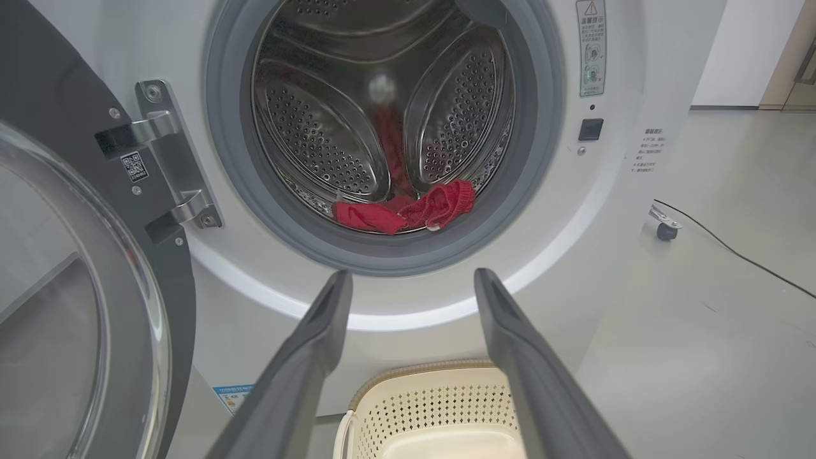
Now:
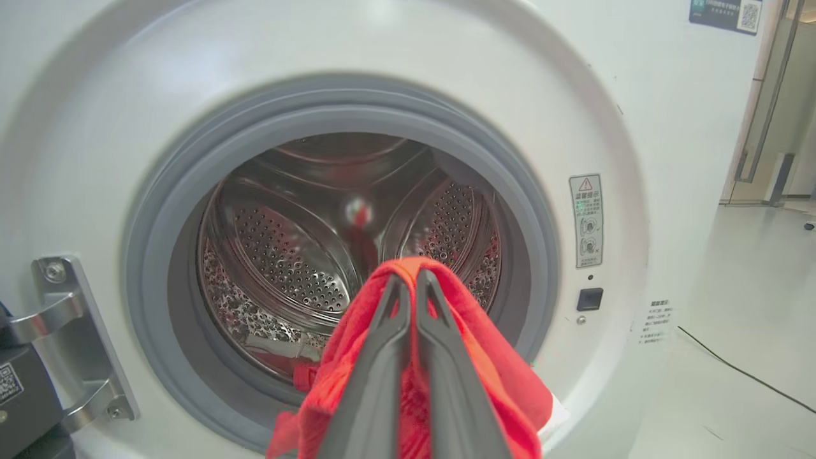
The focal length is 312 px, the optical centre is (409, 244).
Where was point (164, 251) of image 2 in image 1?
[234, 78]
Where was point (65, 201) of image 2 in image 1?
[157, 28]
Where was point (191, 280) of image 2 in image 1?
[251, 120]
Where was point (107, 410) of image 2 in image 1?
[201, 217]
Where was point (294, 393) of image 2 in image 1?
[340, 218]
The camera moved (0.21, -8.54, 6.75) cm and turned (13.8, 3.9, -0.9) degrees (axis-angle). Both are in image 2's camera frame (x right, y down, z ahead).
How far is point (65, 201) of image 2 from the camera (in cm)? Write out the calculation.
In image 1: (157, 28)
Lens distortion: too large to triangulate
Depth ≈ 17.5 cm
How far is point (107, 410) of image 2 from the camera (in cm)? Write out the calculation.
In image 1: (201, 217)
Lens distortion: too large to triangulate
Depth ≈ 22.7 cm
